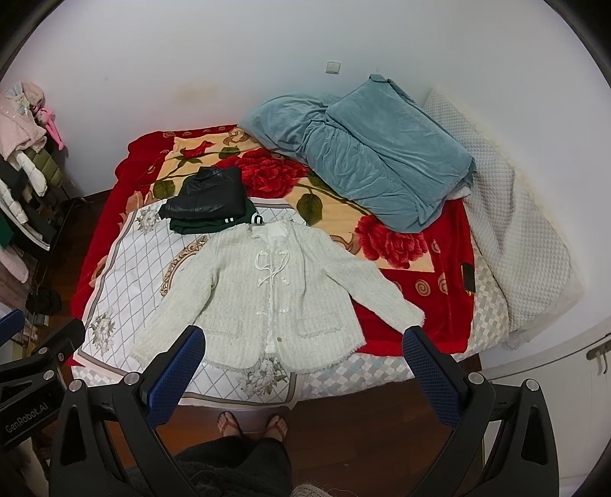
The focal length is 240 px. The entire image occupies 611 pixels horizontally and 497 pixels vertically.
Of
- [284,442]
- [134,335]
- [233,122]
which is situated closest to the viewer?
[134,335]

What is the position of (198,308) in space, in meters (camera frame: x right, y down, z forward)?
(-0.334, 0.162, 0.681)

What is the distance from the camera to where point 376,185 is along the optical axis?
959 millimetres

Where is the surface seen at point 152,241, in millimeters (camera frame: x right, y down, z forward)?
(-623, -63, 819)

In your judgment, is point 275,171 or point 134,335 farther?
point 275,171

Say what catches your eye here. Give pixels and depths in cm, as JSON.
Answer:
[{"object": "cream jacket", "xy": [267, 294], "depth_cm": 75.1}]

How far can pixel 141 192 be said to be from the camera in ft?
3.128

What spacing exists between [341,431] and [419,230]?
3.384 ft

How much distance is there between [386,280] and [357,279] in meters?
0.117

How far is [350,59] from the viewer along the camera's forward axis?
1.020 m

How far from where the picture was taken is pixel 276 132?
1021mm

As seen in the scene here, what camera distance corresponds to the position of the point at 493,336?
28.54 inches

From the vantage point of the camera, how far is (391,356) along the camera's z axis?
675 mm

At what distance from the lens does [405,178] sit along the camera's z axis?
92.3 cm

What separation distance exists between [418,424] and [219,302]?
1219 mm

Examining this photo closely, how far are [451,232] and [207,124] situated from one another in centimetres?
161.0

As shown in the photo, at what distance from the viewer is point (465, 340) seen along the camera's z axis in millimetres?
683

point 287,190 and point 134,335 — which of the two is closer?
point 134,335
